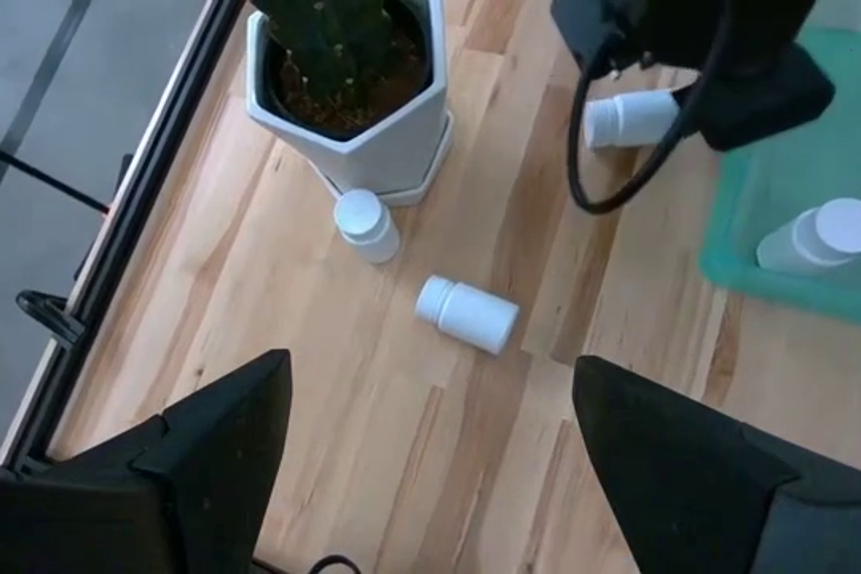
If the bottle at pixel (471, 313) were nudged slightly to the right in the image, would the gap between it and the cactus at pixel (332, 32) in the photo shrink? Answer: no
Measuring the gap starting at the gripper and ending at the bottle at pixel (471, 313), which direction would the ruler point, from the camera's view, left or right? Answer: right
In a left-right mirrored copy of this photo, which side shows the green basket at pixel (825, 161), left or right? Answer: left
